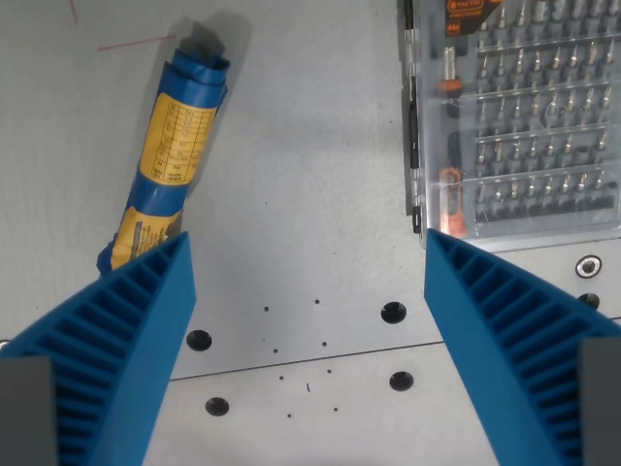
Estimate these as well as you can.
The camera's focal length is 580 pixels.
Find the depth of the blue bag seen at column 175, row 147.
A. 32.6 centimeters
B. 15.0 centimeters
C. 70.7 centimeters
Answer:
A
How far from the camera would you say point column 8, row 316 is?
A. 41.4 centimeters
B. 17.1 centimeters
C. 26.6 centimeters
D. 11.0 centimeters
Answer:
A
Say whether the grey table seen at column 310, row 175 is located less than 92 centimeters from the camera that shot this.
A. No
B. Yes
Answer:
B
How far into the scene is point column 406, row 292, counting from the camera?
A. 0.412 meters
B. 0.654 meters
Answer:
A
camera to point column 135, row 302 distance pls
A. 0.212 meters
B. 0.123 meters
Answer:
B
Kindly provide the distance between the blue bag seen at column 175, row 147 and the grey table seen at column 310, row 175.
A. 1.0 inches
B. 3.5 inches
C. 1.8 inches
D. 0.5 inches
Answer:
B
